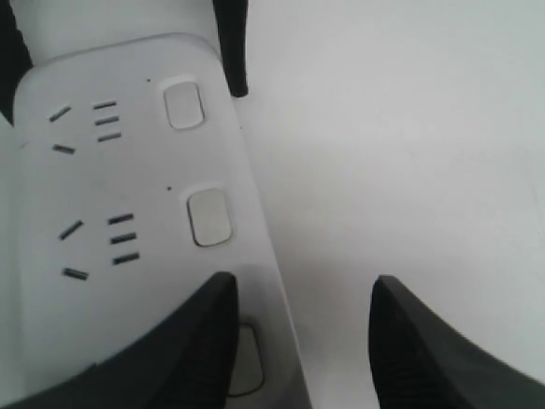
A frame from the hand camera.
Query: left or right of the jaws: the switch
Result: left
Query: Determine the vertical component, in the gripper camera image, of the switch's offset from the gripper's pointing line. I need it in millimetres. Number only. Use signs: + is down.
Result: 5
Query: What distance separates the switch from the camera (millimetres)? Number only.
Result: 117
